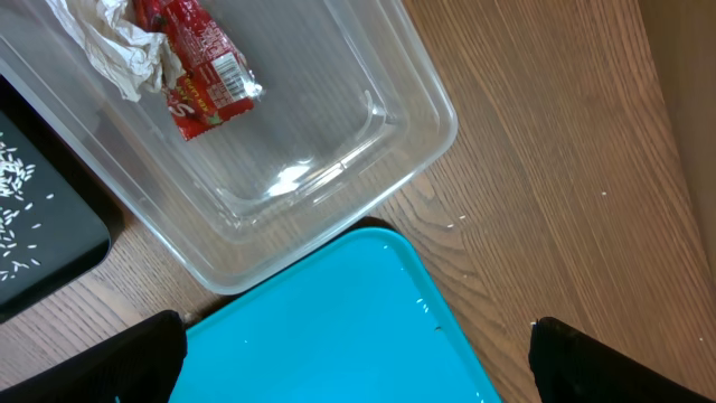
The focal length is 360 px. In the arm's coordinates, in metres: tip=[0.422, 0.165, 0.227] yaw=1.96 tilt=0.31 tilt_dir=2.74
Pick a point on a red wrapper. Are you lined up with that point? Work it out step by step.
Red wrapper: at (215, 91)
Spot straight below the gripper: (299, 178)
Gap right in the picture ~ -0.060 m
Gap up in the picture ~ 0.070 m
Picture right, in the arm's axes = (cos(yaw), sin(yaw)) = (cos(1.96), sin(1.96)) = (-0.379, 0.925)
Picture up, in the arm's axes = (-sin(yaw), cos(yaw)) = (-0.925, -0.379)
Move = gap right * picture right + gap up * picture up = -0.060 * (-0.379, 0.925) + 0.070 * (-0.925, -0.379) = (-0.042, -0.082) m
New position = tip + move = (0.422, 0.165) + (-0.042, -0.082) = (0.380, 0.083) m
Distance to move = sqrt((-0.042)**2 + (-0.082)**2) = 0.092 m
Lined up (within 0.02 m)? 0.092 >= 0.02, so no
